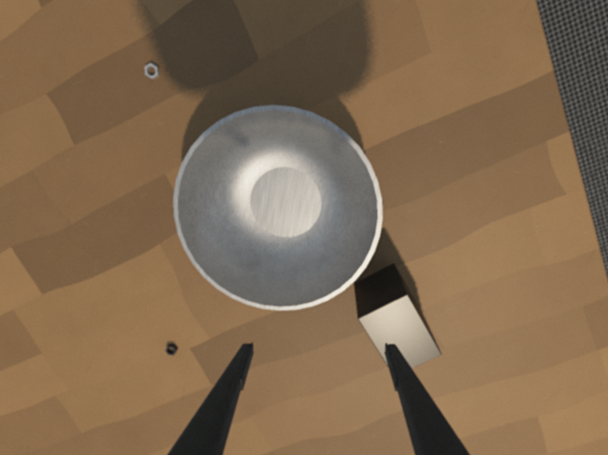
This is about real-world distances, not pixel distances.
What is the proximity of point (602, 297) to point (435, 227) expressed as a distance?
16.0 centimetres

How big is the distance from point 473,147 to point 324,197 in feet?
0.404

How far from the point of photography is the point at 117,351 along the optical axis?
14.18 inches

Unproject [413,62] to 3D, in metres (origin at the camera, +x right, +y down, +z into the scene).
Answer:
(0.082, -0.122, 0.270)

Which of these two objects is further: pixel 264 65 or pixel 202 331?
pixel 202 331

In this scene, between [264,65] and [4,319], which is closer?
[264,65]

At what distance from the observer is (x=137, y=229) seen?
324 millimetres

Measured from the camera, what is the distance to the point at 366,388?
348 mm

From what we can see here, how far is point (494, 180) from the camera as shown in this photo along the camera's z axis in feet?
0.943

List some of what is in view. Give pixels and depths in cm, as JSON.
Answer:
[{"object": "nut", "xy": [171, 351], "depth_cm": 35.3}, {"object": "block", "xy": [394, 317], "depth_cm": 25.8}, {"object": "bowl", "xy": [278, 207], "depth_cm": 30.4}]

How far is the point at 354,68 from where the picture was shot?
275mm

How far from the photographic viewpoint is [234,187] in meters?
0.299

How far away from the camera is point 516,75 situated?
0.874 feet

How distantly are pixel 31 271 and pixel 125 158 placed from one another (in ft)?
0.483

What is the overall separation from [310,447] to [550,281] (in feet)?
0.928

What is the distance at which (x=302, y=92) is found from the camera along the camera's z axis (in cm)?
28.3

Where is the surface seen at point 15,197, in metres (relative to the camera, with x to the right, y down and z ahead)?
(-0.250, -0.026, 0.326)
